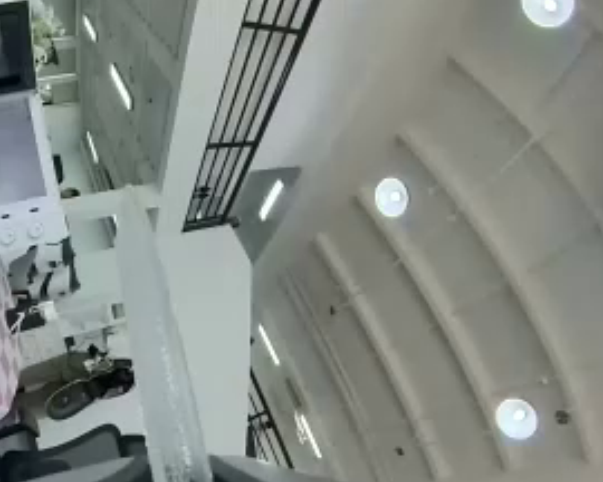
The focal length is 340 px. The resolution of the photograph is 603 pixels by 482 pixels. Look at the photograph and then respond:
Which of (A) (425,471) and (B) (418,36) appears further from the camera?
(A) (425,471)

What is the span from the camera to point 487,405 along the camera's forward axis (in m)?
4.458

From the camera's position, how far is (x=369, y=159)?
588.1 centimetres

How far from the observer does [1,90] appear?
59.8 cm

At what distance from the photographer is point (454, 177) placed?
5.017m

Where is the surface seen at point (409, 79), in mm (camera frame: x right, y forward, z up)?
(1601, 4839, 2264)

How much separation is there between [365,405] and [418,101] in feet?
16.826

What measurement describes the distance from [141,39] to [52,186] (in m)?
3.911

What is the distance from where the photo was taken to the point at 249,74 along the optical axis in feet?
11.872

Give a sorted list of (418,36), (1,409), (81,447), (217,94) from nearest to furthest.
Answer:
(1,409), (81,447), (217,94), (418,36)

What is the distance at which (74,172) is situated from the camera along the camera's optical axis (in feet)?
17.771

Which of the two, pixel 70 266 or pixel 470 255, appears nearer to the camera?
pixel 70 266

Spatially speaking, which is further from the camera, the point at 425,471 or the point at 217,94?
the point at 425,471

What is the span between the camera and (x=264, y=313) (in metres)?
7.245

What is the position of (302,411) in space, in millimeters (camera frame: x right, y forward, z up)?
(176, 6371, -3388)

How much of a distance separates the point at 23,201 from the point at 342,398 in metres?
6.421

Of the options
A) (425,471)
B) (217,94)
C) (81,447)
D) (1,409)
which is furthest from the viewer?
(425,471)

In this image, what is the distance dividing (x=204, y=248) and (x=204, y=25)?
2.883 m

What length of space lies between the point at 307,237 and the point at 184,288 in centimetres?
314.4

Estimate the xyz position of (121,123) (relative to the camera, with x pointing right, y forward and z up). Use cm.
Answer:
(-259.3, 456.9, 189.7)

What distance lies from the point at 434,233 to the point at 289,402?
412.3 centimetres

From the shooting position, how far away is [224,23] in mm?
2858

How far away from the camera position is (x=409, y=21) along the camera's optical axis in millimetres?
4033
